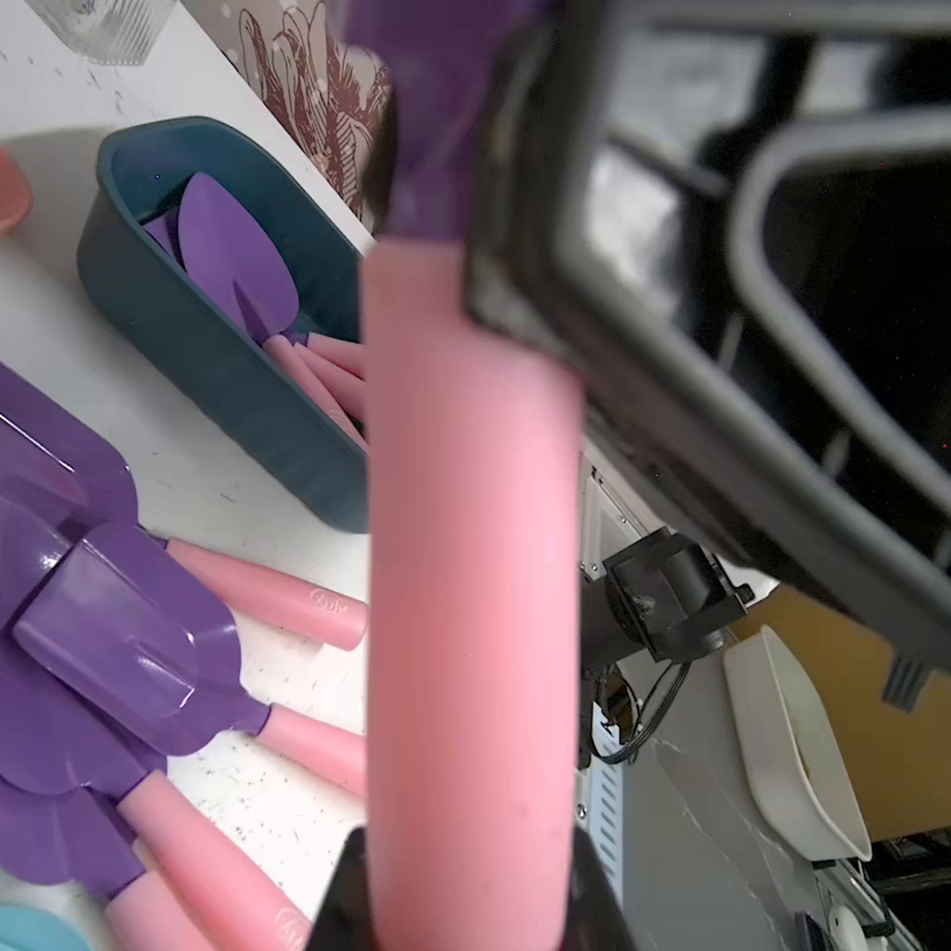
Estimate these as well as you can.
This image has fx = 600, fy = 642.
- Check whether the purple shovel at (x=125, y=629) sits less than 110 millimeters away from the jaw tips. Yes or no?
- no
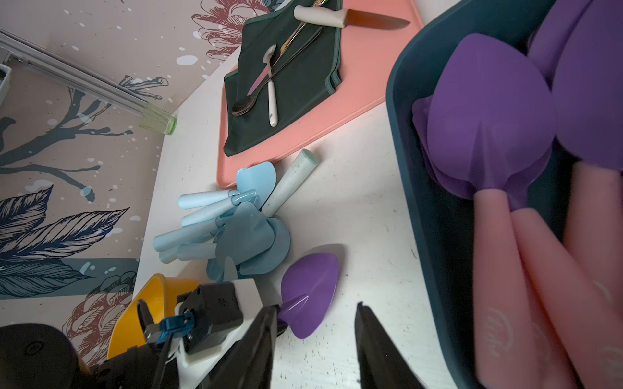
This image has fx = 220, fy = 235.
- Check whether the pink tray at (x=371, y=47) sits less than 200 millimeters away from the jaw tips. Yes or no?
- no
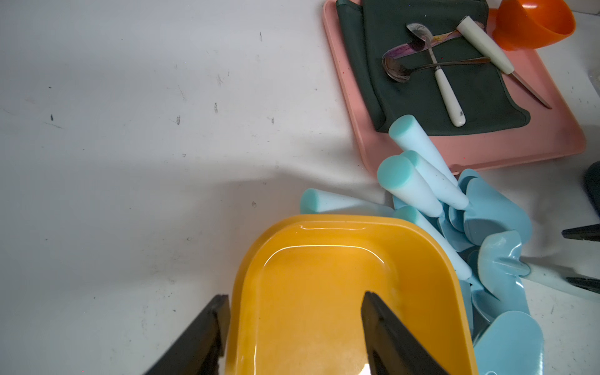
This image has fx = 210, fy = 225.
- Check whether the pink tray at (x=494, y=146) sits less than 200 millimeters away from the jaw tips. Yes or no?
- no
